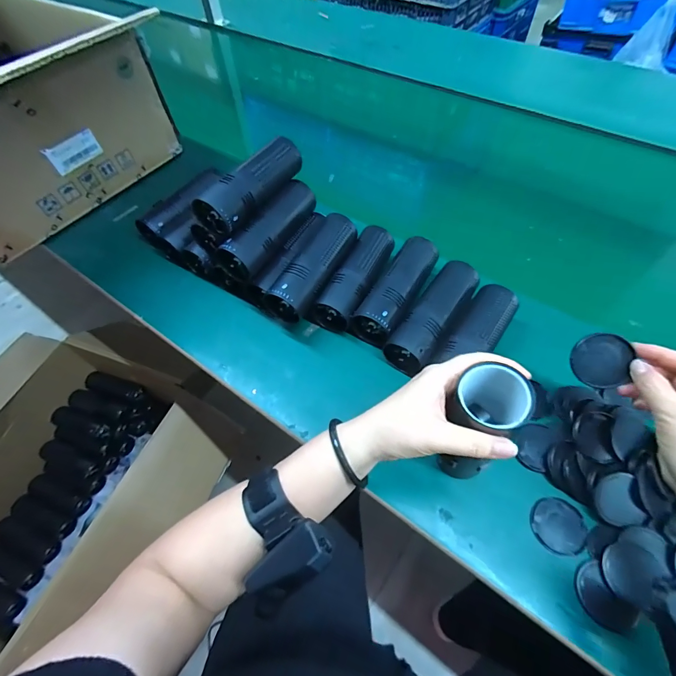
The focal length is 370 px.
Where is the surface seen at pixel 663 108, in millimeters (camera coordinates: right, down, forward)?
(1157, -815, 1299)

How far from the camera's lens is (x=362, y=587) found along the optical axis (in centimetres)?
55.8

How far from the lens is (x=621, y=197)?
163.7cm

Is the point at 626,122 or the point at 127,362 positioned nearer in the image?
the point at 127,362

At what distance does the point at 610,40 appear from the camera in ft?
4.83

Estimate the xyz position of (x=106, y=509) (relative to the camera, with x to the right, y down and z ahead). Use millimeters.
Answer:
(-458, 338, 722)

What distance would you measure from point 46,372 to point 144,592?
34.75 inches

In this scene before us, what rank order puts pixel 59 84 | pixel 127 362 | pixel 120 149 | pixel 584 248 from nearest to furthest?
pixel 59 84 → pixel 120 149 → pixel 127 362 → pixel 584 248

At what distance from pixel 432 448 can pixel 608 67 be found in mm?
1634

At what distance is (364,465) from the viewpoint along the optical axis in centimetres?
29.8

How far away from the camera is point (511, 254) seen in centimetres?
168.7

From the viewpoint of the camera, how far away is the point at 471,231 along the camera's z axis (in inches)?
70.54

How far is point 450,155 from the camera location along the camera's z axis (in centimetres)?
186.7

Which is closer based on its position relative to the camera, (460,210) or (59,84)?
(59,84)

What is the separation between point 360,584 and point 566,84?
165.4 cm

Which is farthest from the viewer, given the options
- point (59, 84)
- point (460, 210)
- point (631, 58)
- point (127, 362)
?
point (460, 210)

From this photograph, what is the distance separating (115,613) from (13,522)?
1041 millimetres

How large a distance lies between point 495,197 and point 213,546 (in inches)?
71.54

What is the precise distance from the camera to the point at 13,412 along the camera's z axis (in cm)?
87.2

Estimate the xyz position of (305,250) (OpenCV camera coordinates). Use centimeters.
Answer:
(-4.3, -11.5, 48.3)

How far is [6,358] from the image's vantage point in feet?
3.06

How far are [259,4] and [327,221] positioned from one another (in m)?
1.28

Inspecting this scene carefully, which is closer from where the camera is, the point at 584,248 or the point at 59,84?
the point at 59,84
